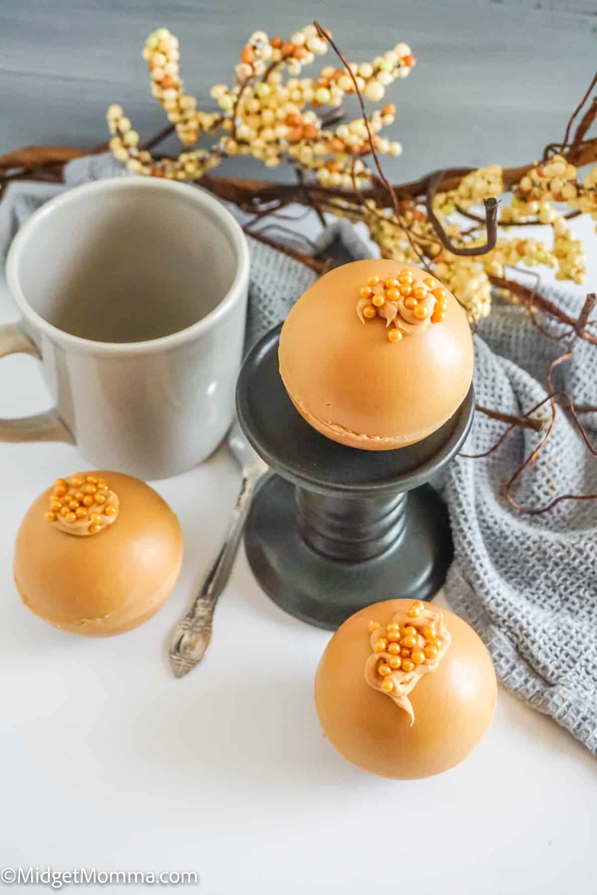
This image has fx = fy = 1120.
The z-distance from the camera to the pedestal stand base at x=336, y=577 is 0.453 meters.
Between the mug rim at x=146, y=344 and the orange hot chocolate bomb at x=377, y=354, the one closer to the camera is the orange hot chocolate bomb.
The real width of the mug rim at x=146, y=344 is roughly 0.090 meters.
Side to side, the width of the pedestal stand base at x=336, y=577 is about 0.082 meters.
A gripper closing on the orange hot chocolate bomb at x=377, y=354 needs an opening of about 0.059 meters.
